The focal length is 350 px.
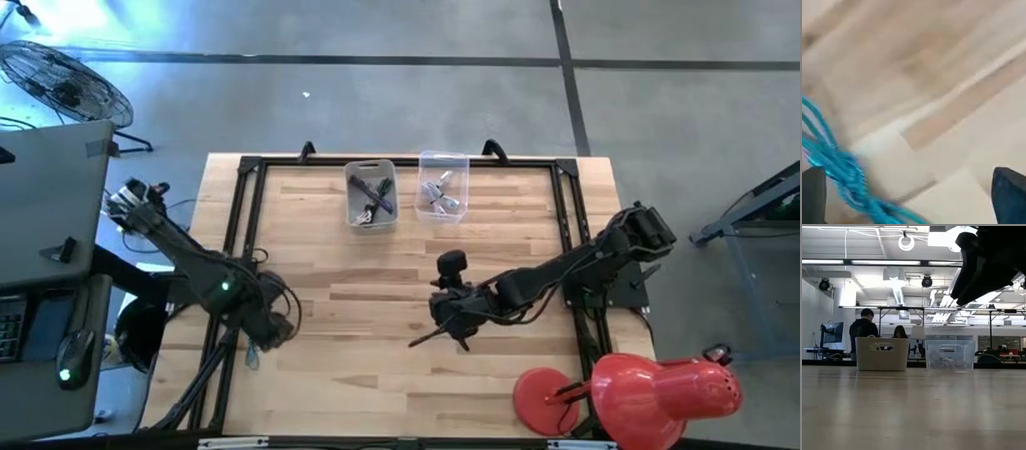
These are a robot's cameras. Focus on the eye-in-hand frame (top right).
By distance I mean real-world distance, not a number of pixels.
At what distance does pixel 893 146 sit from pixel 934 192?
0.050 meters

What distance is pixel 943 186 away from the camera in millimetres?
262

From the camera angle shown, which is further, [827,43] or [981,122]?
[981,122]

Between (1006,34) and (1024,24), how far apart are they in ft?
0.042

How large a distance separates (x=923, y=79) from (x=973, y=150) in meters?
0.064

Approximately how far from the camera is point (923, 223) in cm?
26.0

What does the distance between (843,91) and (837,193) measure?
0.256ft

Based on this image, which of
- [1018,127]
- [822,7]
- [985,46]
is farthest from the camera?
[1018,127]

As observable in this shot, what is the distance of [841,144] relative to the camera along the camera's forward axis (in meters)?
0.241

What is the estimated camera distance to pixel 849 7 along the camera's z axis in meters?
0.215

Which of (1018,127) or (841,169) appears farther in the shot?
(1018,127)

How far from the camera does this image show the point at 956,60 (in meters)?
0.234

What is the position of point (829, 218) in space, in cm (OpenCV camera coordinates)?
(-6.6, 8.2, 25.9)

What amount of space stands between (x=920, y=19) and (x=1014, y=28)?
0.061 metres

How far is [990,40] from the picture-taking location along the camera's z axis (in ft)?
0.763

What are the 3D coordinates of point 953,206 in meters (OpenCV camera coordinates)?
(0.030, 0.073, 0.269)

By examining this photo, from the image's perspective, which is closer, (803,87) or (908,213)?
(803,87)

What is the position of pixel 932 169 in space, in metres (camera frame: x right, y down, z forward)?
(0.013, 0.043, 0.257)

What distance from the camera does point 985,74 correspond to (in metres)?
0.239

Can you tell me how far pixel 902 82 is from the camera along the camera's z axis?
0.234 m

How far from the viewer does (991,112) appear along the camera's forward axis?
0.814 ft

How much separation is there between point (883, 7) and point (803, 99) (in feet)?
0.250

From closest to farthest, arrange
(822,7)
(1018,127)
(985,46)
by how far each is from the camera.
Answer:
1. (822,7)
2. (985,46)
3. (1018,127)
